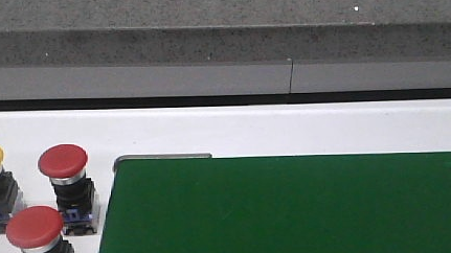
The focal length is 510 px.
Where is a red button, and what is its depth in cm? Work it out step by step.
Position in the image: (35, 227)
Endpoints: (6, 227), (62, 227)
Span in the image = 62 - 6 = 56 px
True span: about 3.8 cm
Depth = focal length * true span / span in the image = 510 * 3.8 / 56 = 34.6 cm
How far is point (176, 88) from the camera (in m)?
0.571
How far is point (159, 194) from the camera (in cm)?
38.8
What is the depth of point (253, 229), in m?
0.362
